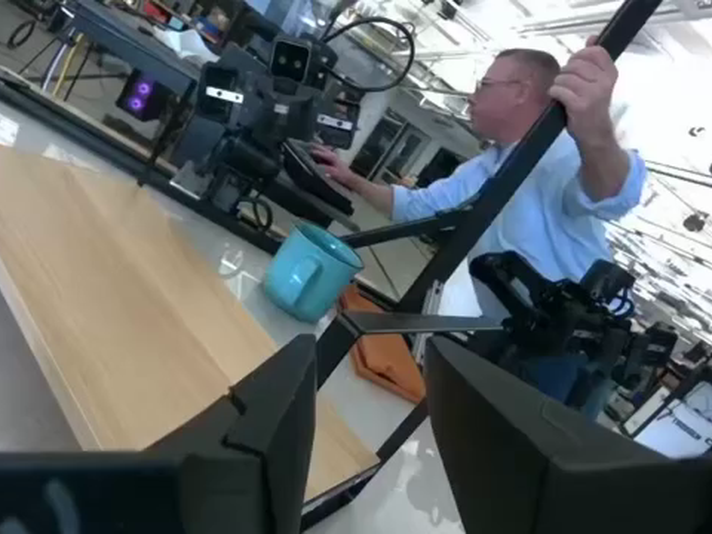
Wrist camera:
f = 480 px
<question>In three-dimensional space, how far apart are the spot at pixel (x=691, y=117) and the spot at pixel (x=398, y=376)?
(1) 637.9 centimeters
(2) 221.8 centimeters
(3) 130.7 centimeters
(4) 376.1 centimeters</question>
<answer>4</answer>
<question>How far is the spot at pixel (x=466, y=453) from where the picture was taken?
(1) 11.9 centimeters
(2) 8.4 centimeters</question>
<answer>2</answer>
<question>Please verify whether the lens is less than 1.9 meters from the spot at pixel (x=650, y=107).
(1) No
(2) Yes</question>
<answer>1</answer>
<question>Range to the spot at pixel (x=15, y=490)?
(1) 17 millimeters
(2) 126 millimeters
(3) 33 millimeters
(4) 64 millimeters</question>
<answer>3</answer>
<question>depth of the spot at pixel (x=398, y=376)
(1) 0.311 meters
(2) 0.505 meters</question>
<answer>2</answer>
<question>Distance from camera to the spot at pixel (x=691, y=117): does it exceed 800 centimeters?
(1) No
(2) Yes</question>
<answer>1</answer>
